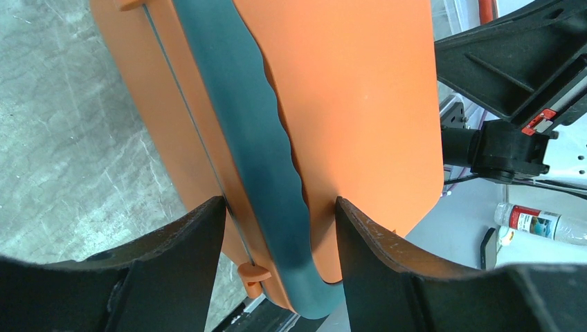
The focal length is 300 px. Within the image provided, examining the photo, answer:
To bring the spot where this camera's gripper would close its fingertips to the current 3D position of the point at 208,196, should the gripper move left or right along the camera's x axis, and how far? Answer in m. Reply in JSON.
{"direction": "left", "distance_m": 0.039}

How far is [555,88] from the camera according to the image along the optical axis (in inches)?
7.30

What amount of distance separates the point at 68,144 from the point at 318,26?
7.37 inches

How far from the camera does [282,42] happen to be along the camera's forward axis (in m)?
0.115

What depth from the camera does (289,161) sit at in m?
0.125

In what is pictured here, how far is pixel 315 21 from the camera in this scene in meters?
0.123

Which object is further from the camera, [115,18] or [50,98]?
[50,98]

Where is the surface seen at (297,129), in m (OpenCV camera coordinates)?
(0.002, -0.016, 0.126)

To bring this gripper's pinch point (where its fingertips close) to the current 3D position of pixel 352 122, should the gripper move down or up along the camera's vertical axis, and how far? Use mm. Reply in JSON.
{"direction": "up", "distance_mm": 39}

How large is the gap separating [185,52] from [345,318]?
17.20 inches

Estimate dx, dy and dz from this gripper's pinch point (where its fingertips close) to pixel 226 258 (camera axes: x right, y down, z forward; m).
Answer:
(-0.060, 0.073, 0.148)

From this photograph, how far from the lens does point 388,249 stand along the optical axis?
0.271 ft

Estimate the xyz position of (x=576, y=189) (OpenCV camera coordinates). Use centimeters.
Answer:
(58.2, 4.5, 60.7)

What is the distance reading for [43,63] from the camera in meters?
0.189

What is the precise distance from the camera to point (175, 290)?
0.084m

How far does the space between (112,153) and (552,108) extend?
304mm

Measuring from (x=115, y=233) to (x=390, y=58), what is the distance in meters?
0.230

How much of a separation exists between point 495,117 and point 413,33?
617 mm

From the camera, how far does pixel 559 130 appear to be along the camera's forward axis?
1.259 feet

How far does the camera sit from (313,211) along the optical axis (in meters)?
0.138

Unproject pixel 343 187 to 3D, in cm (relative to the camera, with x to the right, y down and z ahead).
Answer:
(2.5, 1.0, 14.9)

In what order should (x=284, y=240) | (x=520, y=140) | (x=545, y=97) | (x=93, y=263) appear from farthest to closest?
(x=520, y=140) > (x=545, y=97) > (x=284, y=240) > (x=93, y=263)

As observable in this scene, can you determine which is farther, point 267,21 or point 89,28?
point 89,28

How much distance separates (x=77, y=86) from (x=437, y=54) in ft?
0.818

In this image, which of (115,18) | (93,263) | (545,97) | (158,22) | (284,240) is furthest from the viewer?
(545,97)

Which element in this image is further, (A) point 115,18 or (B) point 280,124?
(A) point 115,18

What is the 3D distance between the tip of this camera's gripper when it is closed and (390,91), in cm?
8.3
